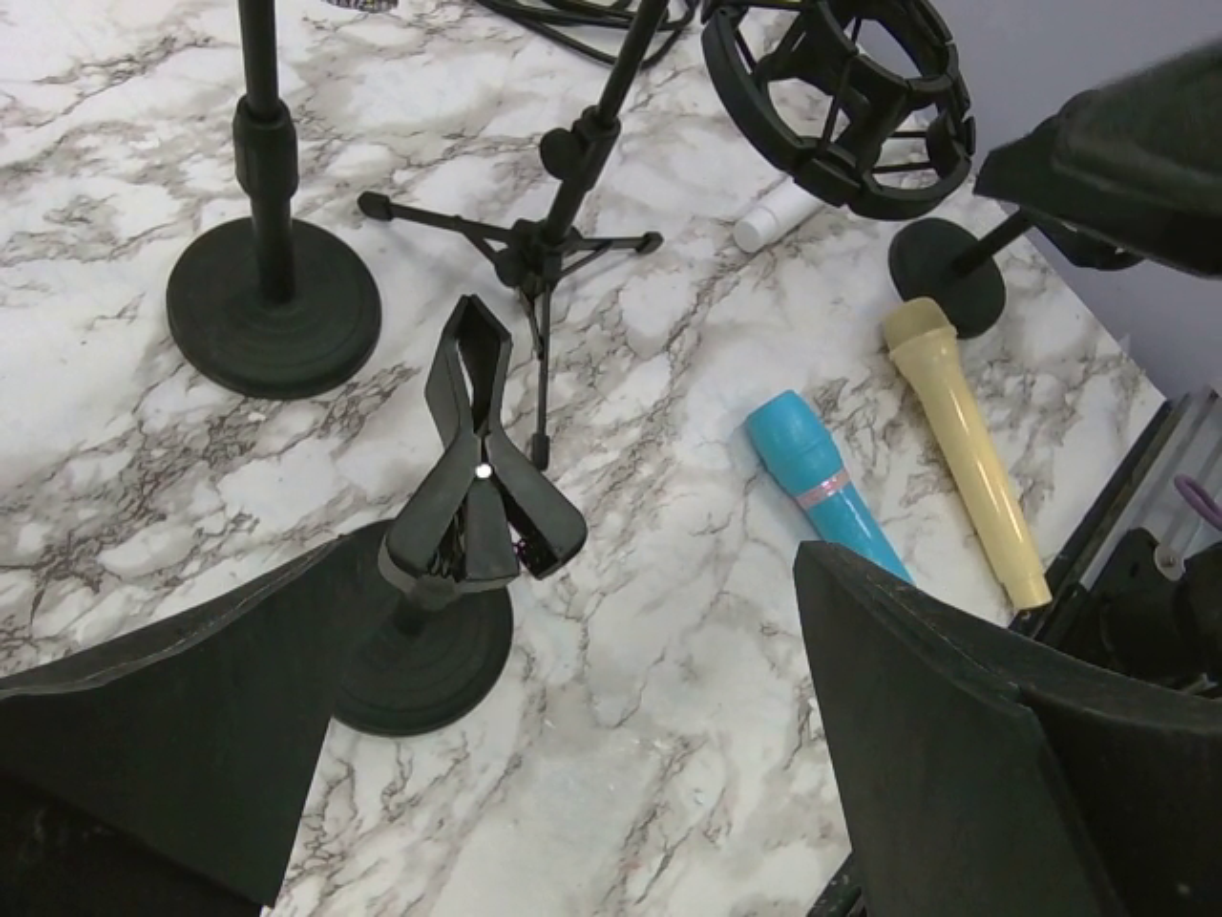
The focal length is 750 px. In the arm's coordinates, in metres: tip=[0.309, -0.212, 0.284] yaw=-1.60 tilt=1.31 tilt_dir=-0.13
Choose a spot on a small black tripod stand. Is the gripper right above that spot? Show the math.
Small black tripod stand: pixel (575, 151)
Going straight down, the gripper lands at: (429, 700)
Error right in the image ≈ 0.026 m
Error up in the image ≈ 0.229 m
Image right, in the arm's axes = (cos(yaw), sin(yaw)) = (cos(-1.60), sin(-1.60)) = (-0.029, -1.000)
Image up, in the arm's axes = (-sin(yaw), cos(yaw)) = (1.000, -0.029)
Move = error right × image right + error up × image up = 0.026 × (-0.029, -1.000) + 0.229 × (1.000, -0.029) = (0.228, -0.033) m
Target = tip + move = (0.309, -0.212) + (0.228, -0.033) = (0.537, -0.245) m
Distance to move = √(0.228² + (-0.033)²) = 0.230 m
Lined up (within 0.02 m)? 0.230 ≥ 0.02, so no
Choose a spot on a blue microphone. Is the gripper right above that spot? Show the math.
Blue microphone: pixel (795, 447)
Going straight down, the gripper lands at: (429, 700)
Error right in the image ≈ 0.208 m
Error up in the image ≈ 0.159 m
Image right, in the arm's axes = (cos(yaw), sin(yaw)) = (cos(-1.60), sin(-1.60)) = (-0.029, -1.000)
Image up, in the arm's axes = (-sin(yaw), cos(yaw)) = (1.000, -0.029)
Move = error right × image right + error up × image up = 0.208 × (-0.029, -1.000) + 0.159 × (1.000, -0.029) = (0.153, -0.213) m
Target = tip + move = (0.309, -0.212) + (0.153, -0.213) = (0.462, -0.425) m
Distance to move = √(0.153² + (-0.213)²) = 0.262 m
Lined up (within 0.02 m)? 0.262 ≥ 0.02, so no
